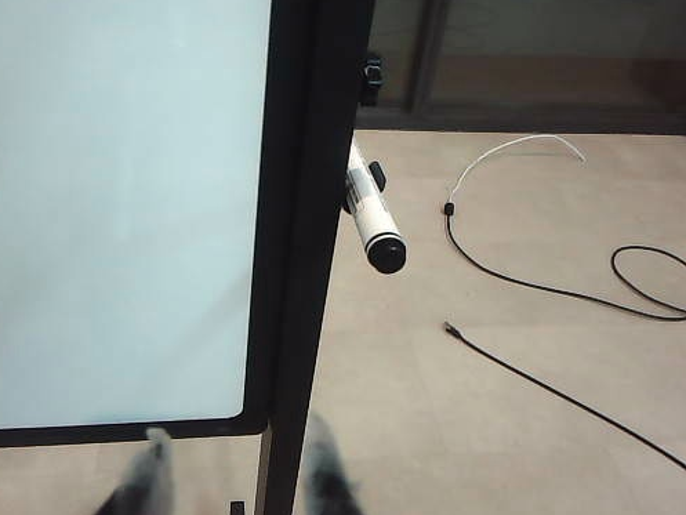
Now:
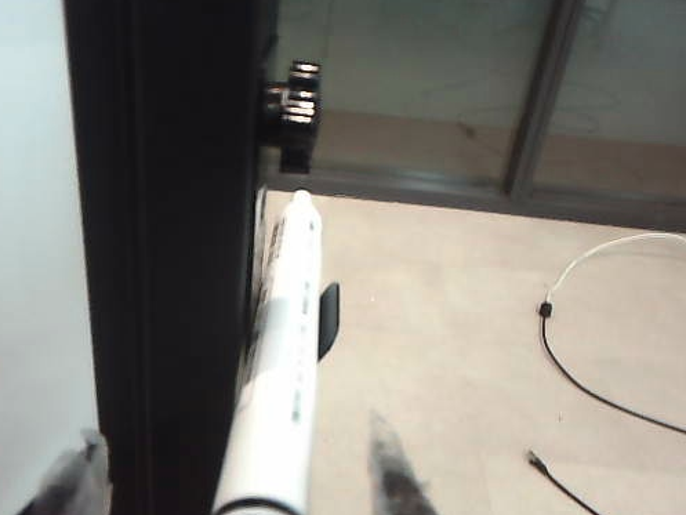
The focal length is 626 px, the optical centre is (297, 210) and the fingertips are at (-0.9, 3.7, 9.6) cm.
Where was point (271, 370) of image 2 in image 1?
[368, 194]
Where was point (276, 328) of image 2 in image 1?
[363, 178]
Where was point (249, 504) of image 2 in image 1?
[386, 234]
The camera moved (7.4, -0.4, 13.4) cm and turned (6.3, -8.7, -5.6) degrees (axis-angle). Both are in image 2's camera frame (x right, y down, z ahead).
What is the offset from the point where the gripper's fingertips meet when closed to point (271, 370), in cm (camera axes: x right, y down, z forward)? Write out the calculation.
Match in image 1: (368, 194)
Lens distortion: small
Without the rotation = (368, 194) rotated by (-6.3, 8.7, 5.6) degrees = (465, 276)
Parallax in x = 465 − 271 = 194 px
Pixels from centre = 465 − 297 = 168 px
Depth = (focal length × move right − pixels from centre × move ahead) / parallax = (626 × 7.4 − 168 × 13.4) / 194 = (4632.4 − 2251.2) / 194 = 2381.2 / 194 = 12.3 cm
Right of the camera = (x − centre x) × depth / focal length = (271 − 297) × 12.3 / 626 = -0.5 cm
Down from the camera = (y − centre y) × depth / focal length = (370 − 210) × 12.3 / 626 = 3.1 cm
From the fingertips = (right, down, depth) − fingertips = (-0.5, 3.1, 12.3) − (-0.9, 3.7, 9.6) = (0.4, -0.6, 2.7) cm
Between the fingers? no
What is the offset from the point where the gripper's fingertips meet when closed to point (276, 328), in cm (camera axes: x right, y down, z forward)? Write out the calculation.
Match in image 1: (363, 178)
Lens distortion: small
Without the rotation = (363, 178) rotated by (-6.3, 8.7, 5.6) degrees = (461, 259)
Parallax in x = 461 − 276 = 185 px
Pixels from centre = 461 − 297 = 164 px
Depth = (focal length × move right − pixels from centre × move ahead) / parallax = (626 × 7.4 − 164 × 13.4) / 185 = (4632.4 − 2197.6) / 185 = 2434.8 / 185 = 13.2 cm
Right of the camera = (x − centre x) × depth / focal length = (276 − 297) × 13.2 / 626 = -0.4 cm
Down from the camera = (y − centre y) × depth / focal length = (328 − 210) × 13.2 / 626 = 2.5 cm
From the fingertips = (right, down, depth) − fingertips = (-0.4, 2.5, 13.2) − (-0.9, 3.7, 9.6) = (0.5, -1.2, 3.6) cm
Between the fingers? no
